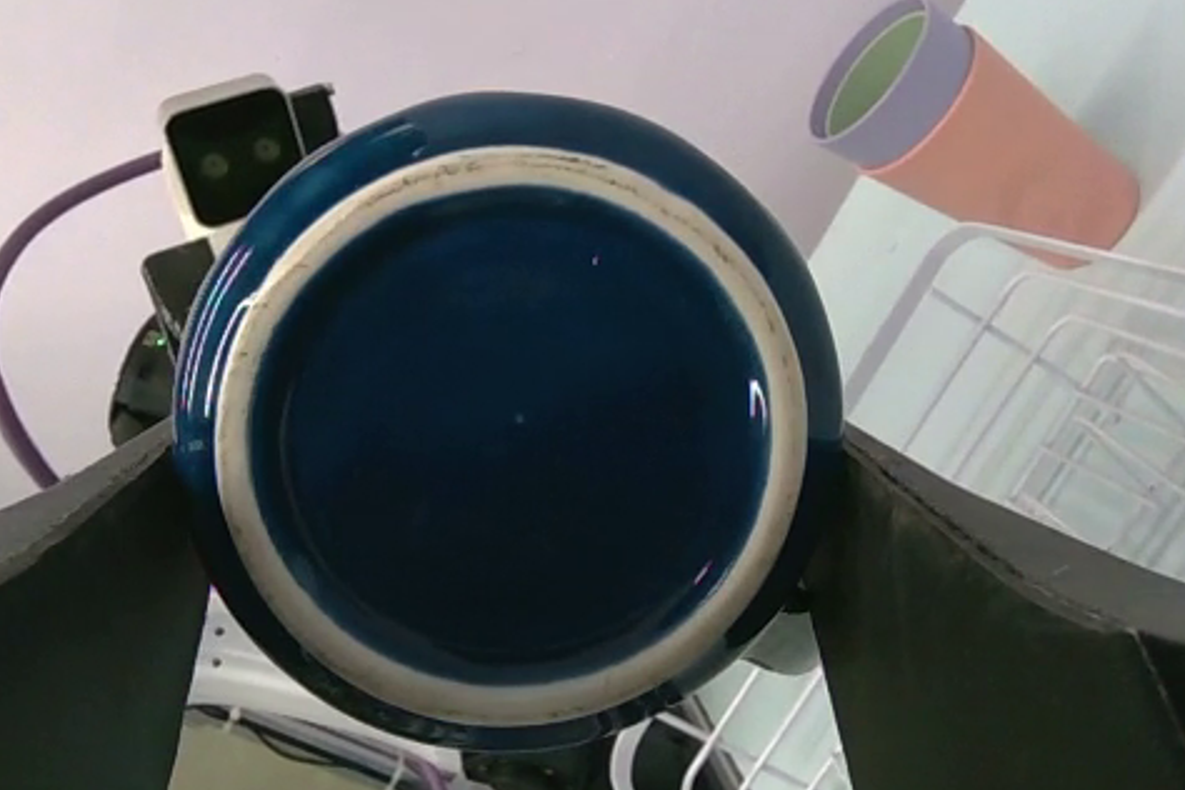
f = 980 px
[INFO] closer one (the dish rack at x=1116, y=393, the dark blue handled mug at x=511, y=381): the dark blue handled mug
[INFO] width across the dark blue handled mug at x=511, y=381: 7.9 cm
[INFO] d(the dish rack at x=1116, y=393, the dark blue handled mug at x=511, y=381): 44.3 cm
